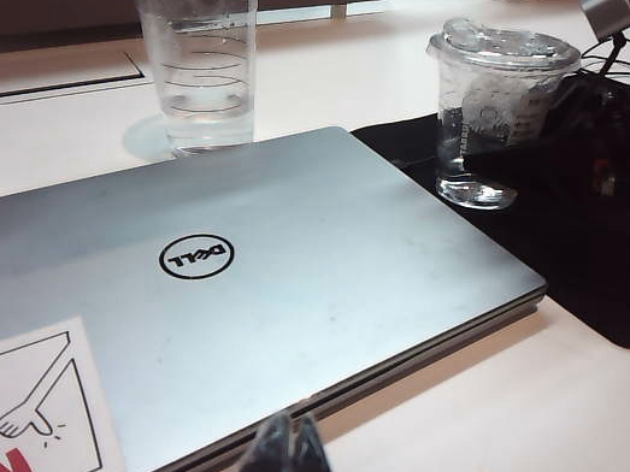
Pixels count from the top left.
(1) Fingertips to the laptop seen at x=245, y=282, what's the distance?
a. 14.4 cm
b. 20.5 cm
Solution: b. 20.5 cm
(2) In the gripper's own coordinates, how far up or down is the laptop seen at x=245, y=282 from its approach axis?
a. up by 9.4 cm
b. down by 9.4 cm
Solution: b. down by 9.4 cm
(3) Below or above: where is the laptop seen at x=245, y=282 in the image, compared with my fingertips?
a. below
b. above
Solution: b. above
